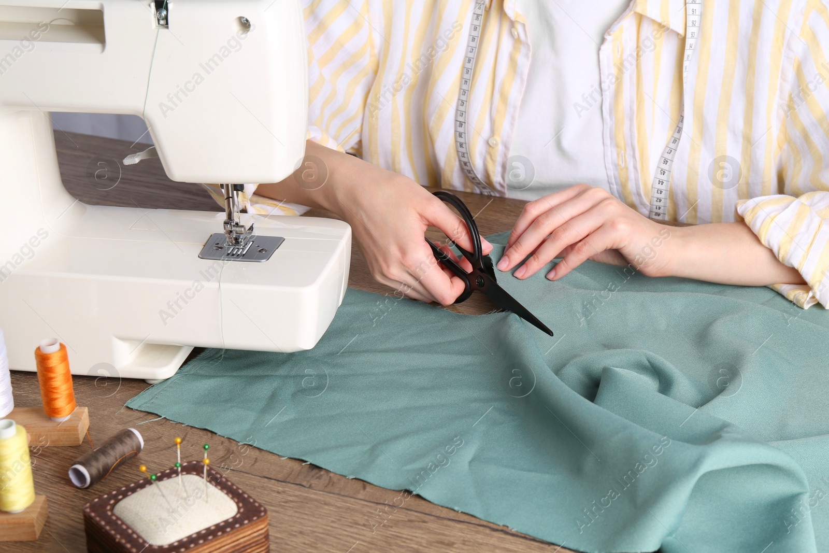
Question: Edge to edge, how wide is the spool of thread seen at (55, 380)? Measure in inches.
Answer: 1in.

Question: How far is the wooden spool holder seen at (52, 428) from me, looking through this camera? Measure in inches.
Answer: 30in.

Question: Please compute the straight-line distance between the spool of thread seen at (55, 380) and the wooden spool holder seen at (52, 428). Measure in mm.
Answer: 35mm.

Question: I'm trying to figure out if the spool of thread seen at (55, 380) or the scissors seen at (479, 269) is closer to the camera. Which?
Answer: The spool of thread.

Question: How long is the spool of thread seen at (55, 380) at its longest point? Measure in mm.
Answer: 60mm.

